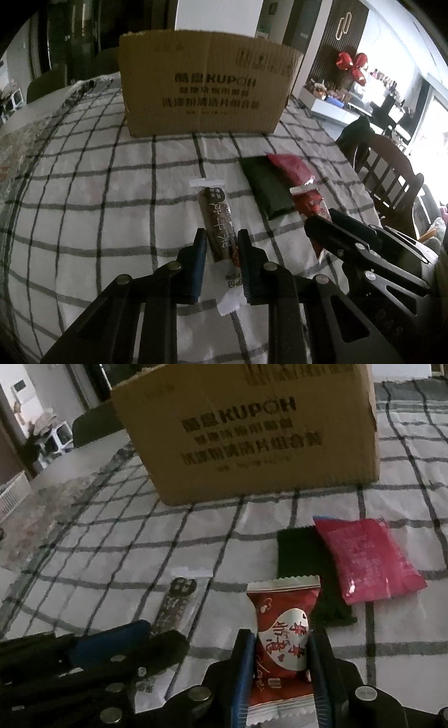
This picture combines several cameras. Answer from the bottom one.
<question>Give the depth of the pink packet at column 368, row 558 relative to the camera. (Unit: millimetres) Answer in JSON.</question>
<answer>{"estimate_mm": 158}</answer>
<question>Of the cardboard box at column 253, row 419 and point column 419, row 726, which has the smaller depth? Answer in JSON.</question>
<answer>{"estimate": "point column 419, row 726"}</answer>
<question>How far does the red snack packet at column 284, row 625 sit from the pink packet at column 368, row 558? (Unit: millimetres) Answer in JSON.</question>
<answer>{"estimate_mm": 80}</answer>
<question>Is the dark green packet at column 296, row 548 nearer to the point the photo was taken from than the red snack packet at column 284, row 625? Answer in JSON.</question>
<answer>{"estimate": false}</answer>
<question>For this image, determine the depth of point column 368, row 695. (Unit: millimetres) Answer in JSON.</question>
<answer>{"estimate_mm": 65}</answer>
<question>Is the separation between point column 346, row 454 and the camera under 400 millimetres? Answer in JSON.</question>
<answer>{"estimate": true}</answer>
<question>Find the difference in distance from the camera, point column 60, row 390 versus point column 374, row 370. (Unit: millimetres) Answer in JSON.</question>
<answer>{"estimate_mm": 753}</answer>
